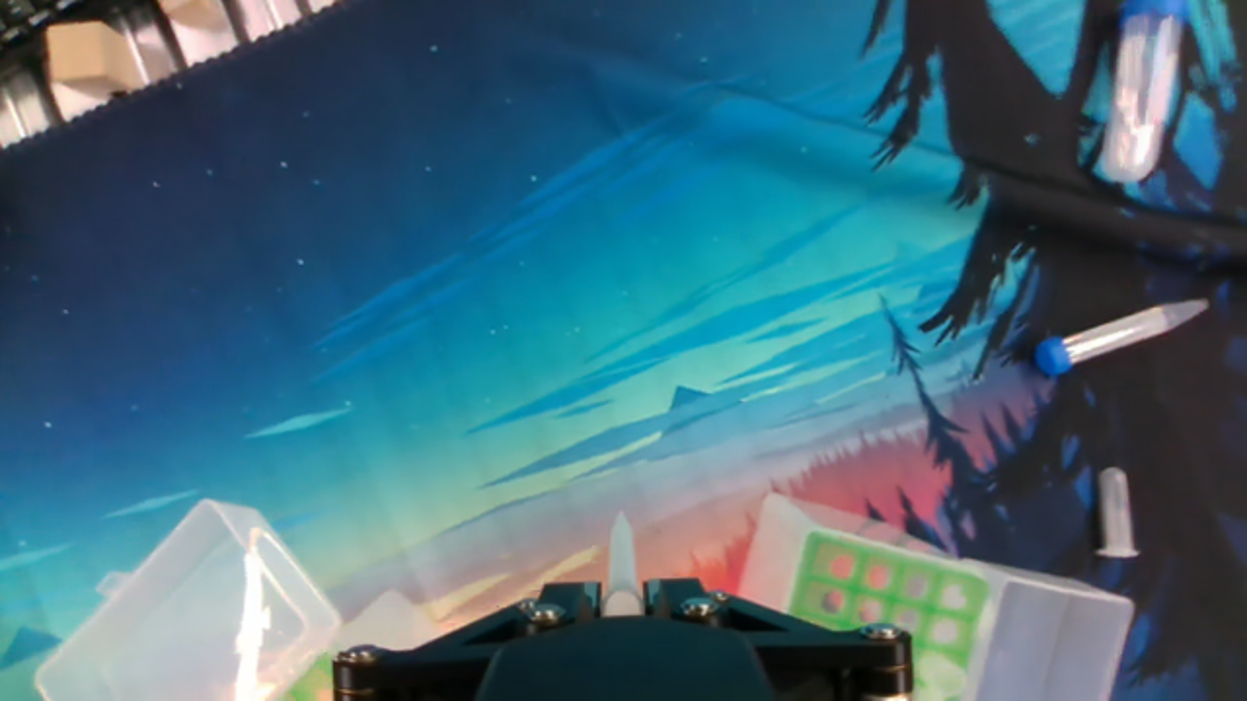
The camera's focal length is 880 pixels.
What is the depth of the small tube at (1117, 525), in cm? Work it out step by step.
Real span ≈ 5.5 cm
Endpoints: (1117, 468), (1117, 557)
Apparent span = 557 - 468 = 89 px
Distance from the camera = focal length × real span / apparent span = 880 × 5.5 / 89 = 54.4 cm
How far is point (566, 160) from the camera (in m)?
0.53
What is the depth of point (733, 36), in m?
0.53
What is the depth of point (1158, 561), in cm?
54.6
